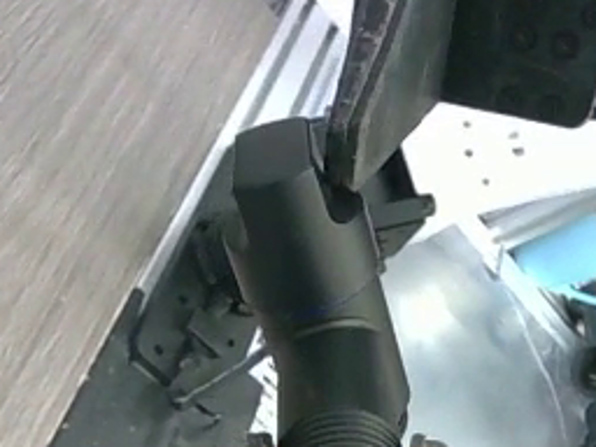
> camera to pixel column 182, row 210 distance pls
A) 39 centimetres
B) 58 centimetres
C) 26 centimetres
B)
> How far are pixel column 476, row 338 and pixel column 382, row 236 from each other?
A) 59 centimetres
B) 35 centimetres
B)
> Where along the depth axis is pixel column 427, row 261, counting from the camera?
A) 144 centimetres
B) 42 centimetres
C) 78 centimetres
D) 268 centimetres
C)
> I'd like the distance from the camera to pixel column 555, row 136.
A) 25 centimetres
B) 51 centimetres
B)
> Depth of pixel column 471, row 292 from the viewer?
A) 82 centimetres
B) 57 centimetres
A)
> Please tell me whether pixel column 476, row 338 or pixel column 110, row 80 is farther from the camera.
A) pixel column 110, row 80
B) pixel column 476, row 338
B)
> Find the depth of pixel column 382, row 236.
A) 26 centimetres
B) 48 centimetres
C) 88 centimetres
B)
